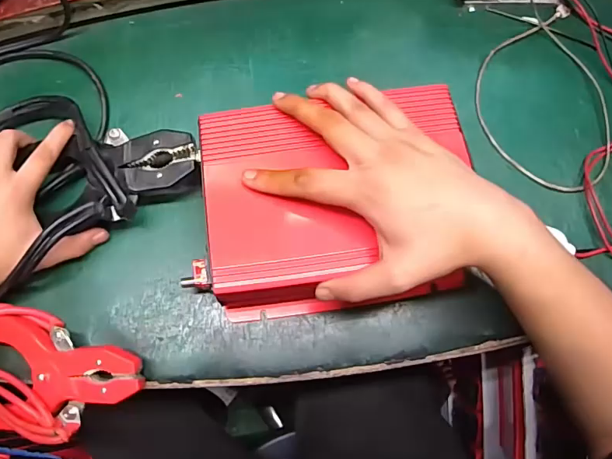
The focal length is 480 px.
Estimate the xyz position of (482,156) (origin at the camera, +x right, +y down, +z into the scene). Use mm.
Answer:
(168, -64, 426)

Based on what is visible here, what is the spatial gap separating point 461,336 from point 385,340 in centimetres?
6.7

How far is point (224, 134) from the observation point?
35.0 cm

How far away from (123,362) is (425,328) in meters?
0.241

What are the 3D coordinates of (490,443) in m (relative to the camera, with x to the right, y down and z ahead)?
(0.353, 0.396, 0.778)

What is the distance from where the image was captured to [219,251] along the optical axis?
1.072ft

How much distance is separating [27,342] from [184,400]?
248 mm

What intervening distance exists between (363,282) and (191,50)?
0.295 meters

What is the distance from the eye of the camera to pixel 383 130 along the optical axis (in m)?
0.329

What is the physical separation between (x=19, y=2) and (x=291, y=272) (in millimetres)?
392

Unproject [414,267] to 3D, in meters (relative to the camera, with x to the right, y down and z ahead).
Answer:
(0.069, 0.025, 0.297)

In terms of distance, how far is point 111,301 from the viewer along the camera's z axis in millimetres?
381

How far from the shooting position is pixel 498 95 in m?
0.438

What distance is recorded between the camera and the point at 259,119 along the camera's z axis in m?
0.352

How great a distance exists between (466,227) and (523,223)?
4.1 cm

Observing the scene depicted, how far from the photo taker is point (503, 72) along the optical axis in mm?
445

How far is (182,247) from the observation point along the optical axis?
397mm

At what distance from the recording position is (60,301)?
14.87 inches
